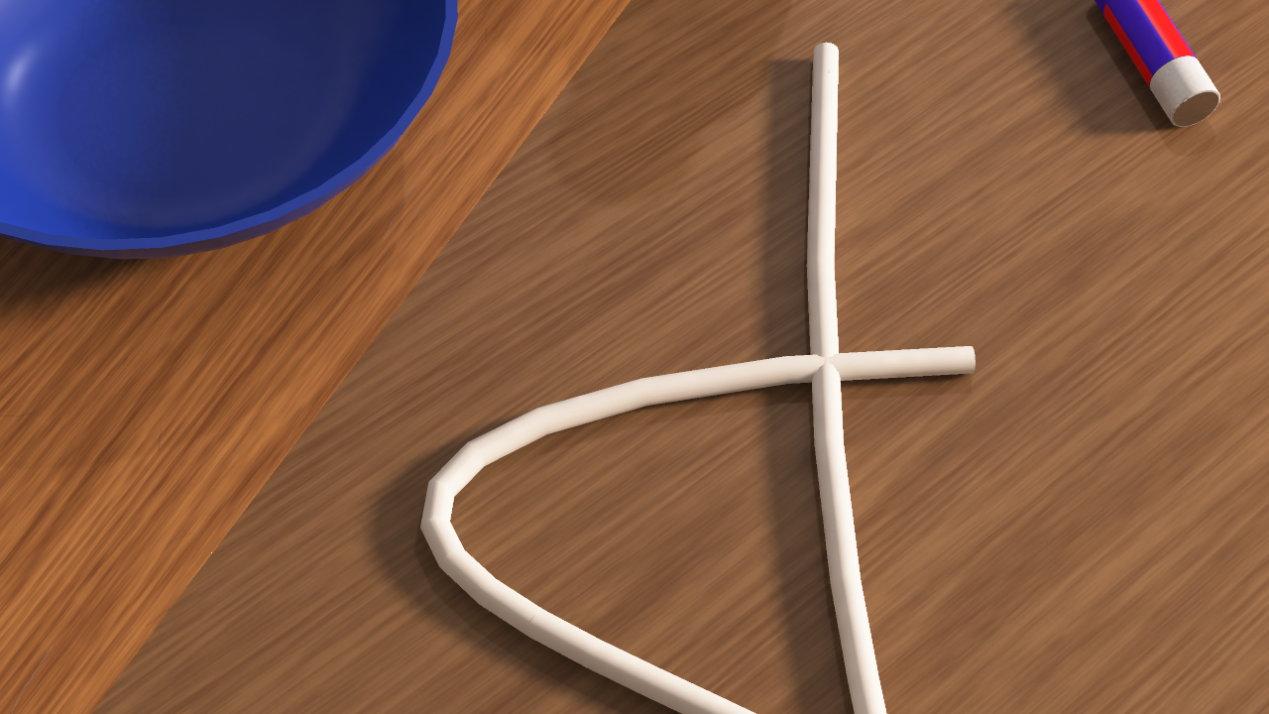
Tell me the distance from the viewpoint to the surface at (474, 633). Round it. Approximately 43 cm.
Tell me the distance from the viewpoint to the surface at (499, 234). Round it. Approximately 49 cm.
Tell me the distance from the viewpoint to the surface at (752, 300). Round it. Approximately 48 cm.
